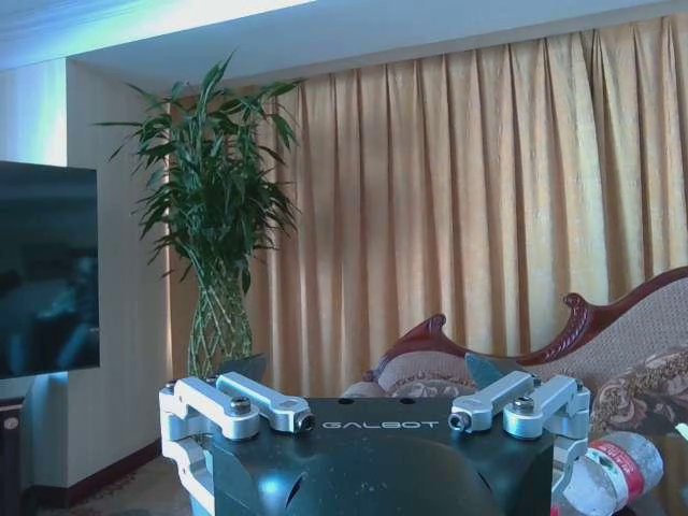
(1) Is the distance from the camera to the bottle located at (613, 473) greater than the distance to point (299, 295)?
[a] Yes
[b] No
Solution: b
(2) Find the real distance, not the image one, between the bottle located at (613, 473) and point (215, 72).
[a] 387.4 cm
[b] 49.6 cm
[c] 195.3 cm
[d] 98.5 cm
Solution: c
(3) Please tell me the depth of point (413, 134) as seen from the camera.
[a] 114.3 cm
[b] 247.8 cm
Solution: b
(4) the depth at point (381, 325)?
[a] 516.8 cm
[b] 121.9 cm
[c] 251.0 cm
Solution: c
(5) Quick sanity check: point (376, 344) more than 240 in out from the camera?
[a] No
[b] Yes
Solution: a
